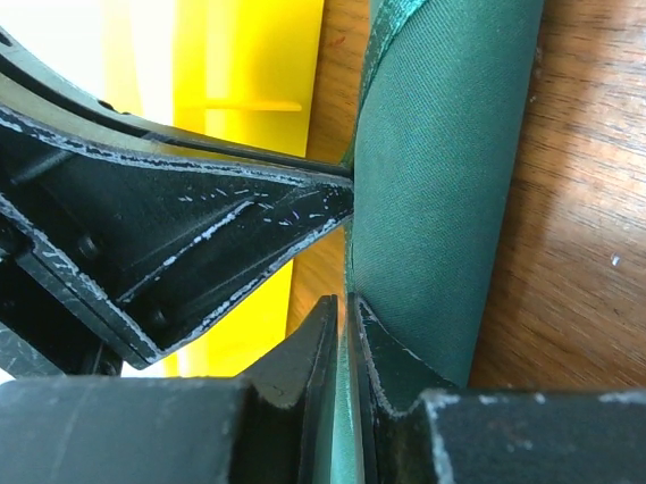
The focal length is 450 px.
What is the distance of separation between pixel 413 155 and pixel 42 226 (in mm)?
90

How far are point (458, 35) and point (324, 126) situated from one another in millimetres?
102

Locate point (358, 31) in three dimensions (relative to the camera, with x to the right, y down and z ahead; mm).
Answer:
(13, -75, 160)

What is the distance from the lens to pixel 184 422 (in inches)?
1.30

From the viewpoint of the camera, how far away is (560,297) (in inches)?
4.13

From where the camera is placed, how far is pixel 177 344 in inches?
5.35

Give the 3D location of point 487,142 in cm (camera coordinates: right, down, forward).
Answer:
(3.6, -2.2, 9.7)

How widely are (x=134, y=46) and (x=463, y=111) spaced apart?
0.308m

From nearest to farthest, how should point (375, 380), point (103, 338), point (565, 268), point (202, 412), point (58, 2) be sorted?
point (202, 412), point (375, 380), point (565, 268), point (103, 338), point (58, 2)

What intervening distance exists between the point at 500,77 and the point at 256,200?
0.239 ft

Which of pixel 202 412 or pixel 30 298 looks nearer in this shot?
pixel 202 412

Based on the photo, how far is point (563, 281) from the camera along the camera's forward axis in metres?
0.104

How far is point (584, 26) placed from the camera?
0.302ft

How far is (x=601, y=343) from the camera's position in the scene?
97mm

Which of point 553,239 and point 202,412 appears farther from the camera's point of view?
point 553,239

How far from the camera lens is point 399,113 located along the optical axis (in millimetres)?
102

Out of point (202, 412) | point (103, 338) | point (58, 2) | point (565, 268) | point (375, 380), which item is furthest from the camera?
point (58, 2)

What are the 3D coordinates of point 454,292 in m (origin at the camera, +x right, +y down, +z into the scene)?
(0.033, 0.013, 0.110)

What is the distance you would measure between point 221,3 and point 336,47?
45 mm

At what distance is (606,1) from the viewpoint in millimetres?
87

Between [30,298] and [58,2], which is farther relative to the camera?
[58,2]

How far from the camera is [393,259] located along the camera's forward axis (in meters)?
0.113

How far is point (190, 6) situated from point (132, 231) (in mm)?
74
